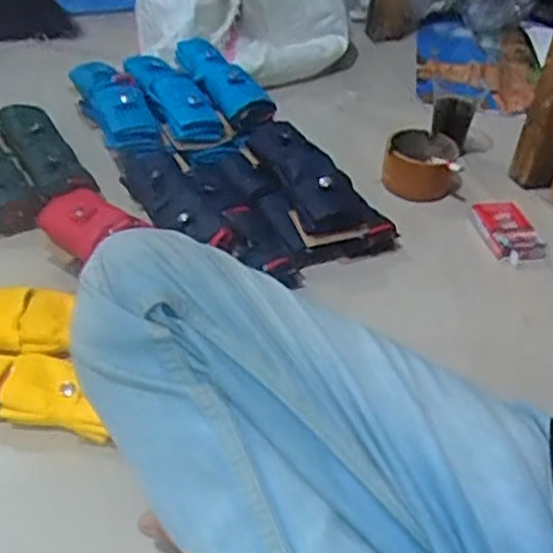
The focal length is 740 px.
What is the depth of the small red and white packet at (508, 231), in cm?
80.5
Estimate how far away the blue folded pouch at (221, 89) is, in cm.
90.6
